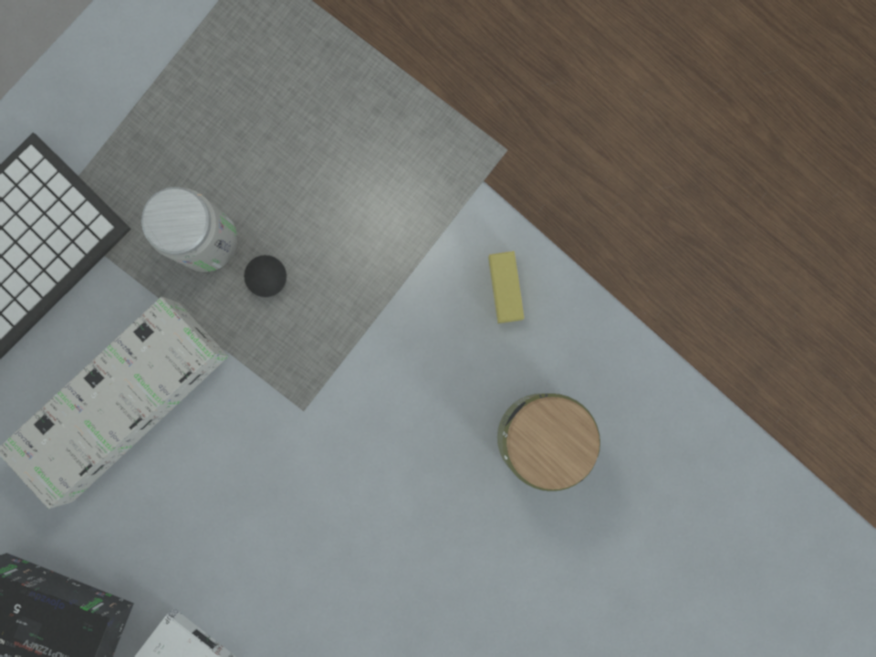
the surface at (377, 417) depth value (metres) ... 1.08
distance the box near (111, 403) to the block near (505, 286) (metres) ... 0.37
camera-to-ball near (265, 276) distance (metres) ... 1.05
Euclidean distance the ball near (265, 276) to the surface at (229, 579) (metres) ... 0.29
